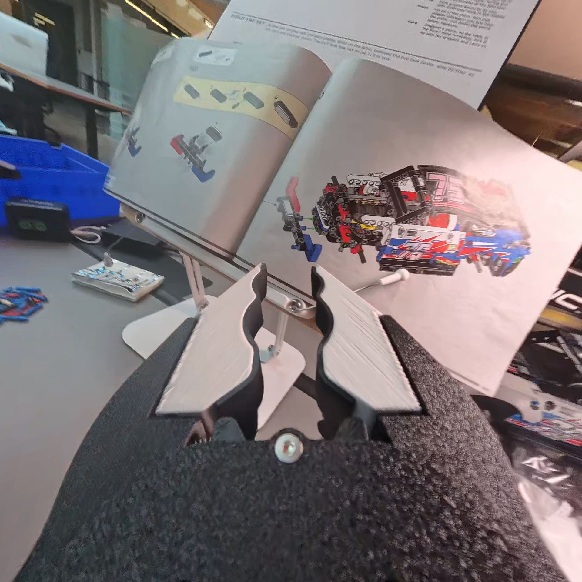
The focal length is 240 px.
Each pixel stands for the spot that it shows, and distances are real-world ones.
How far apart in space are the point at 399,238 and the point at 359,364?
15.2 cm

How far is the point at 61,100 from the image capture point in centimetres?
256.2

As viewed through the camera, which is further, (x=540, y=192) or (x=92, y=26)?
(x=92, y=26)

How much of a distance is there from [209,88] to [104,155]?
4.682 metres

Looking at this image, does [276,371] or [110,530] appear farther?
[276,371]

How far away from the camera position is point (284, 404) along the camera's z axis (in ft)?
1.028

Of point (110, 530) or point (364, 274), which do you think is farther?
point (364, 274)

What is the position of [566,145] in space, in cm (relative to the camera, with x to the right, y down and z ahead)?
(329.4, -174.4, 291.7)

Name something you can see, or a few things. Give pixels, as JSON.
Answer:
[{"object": "wire clip", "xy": [390, 278]}]

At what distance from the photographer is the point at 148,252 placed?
0.504m

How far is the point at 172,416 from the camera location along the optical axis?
0.202 ft

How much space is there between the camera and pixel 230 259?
0.227 metres

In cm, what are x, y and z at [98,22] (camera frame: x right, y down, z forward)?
(-333.4, -463.8, 421.9)

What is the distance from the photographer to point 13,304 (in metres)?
0.299

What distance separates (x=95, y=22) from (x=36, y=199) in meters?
6.571

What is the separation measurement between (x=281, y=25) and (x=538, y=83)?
3838 millimetres

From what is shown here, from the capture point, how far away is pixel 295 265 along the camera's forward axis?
0.204 meters

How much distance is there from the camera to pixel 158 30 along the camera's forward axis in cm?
406.6
